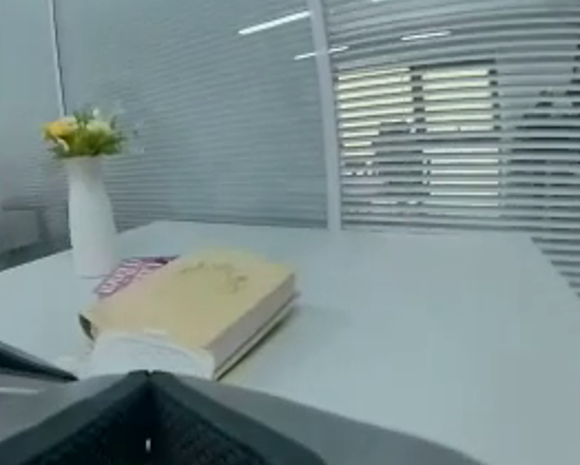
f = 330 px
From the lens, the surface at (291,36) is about 78.5 centimeters away.
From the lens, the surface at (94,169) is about 52.4 centimeters away.
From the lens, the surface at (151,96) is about 97.1 centimeters away.
